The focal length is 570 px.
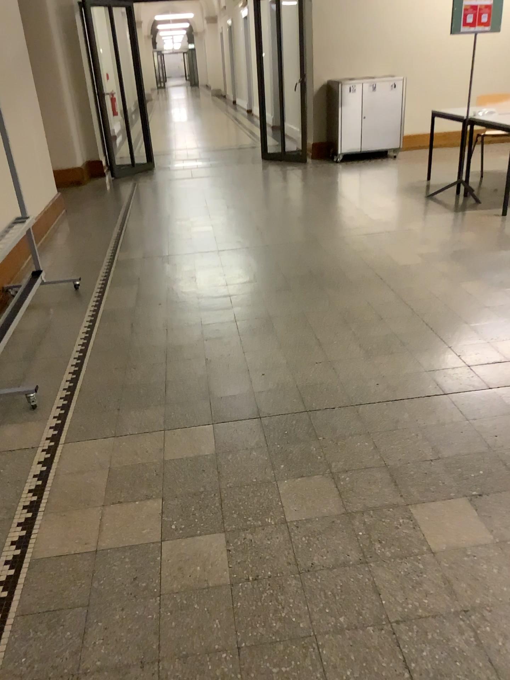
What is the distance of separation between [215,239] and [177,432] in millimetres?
2638

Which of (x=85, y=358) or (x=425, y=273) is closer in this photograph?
(x=85, y=358)

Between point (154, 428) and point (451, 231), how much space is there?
10.4ft

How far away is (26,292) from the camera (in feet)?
11.3

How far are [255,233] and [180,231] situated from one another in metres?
0.68

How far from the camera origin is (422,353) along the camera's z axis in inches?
108

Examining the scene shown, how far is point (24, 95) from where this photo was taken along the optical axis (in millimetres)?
3812

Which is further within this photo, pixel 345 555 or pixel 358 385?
pixel 358 385

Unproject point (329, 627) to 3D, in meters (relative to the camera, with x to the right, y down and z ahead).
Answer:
(0.20, 0.77, 1.47)

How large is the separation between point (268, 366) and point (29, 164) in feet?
7.41

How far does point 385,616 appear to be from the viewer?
4.89 ft

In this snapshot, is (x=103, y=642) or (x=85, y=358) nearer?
(x=103, y=642)

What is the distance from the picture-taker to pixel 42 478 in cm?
208

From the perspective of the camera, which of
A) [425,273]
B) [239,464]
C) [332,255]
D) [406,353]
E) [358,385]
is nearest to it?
[239,464]

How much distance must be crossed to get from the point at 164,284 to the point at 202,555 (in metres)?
2.39

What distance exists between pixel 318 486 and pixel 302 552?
298 millimetres

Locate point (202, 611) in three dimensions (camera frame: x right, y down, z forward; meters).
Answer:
(-0.14, 0.76, 1.54)

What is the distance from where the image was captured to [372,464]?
2.03 meters

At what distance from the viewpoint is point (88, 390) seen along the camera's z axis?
2.64 metres

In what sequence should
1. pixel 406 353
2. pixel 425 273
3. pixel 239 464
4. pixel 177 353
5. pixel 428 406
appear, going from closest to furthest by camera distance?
pixel 239 464
pixel 428 406
pixel 406 353
pixel 177 353
pixel 425 273

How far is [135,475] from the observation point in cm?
207

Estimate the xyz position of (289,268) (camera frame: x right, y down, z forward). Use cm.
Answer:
(25, -45, 396)

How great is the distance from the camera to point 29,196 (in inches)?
147
